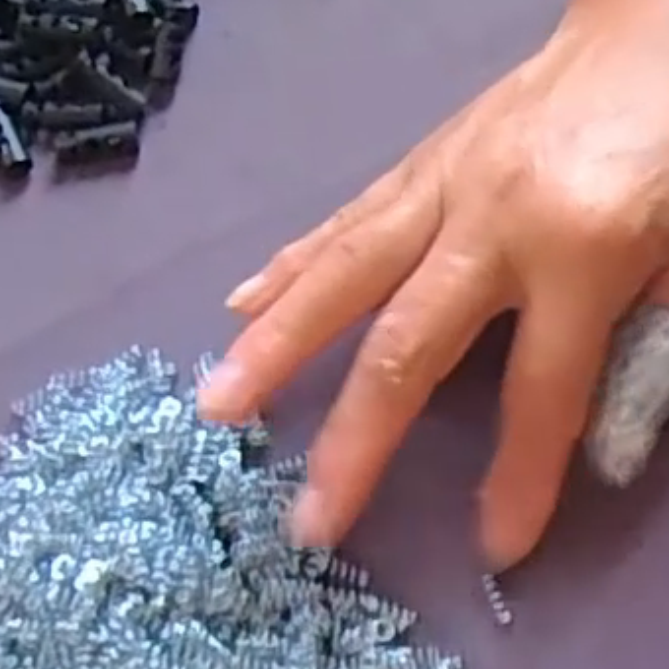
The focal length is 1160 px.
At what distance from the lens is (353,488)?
0.921 feet

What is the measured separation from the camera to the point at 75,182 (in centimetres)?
35.3

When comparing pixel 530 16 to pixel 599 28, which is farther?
pixel 530 16

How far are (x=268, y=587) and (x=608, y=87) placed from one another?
0.15 meters

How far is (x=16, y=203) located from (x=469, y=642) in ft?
0.59

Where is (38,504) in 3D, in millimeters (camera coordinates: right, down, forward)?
(-73, 41, 301)

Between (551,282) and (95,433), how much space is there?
0.12 metres

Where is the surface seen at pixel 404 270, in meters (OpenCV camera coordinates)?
(0.017, -0.016, 0.280)

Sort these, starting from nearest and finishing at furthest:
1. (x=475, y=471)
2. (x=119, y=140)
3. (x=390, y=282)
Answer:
(x=390, y=282) → (x=475, y=471) → (x=119, y=140)

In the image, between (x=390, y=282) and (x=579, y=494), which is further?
(x=579, y=494)

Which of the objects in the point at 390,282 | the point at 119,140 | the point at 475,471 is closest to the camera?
the point at 390,282

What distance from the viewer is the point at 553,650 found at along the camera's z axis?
0.970ft

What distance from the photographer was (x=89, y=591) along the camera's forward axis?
11.35 inches

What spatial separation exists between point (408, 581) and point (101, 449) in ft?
0.28

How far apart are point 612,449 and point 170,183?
156mm

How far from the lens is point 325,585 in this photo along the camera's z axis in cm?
30.3

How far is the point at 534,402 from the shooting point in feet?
0.93

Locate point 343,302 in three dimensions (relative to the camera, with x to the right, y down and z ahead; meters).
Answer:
(0.002, -0.008, 0.277)

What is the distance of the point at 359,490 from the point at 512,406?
42 millimetres

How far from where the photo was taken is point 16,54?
1.178 ft

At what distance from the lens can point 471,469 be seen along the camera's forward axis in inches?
12.20

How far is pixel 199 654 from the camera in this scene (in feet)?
0.95
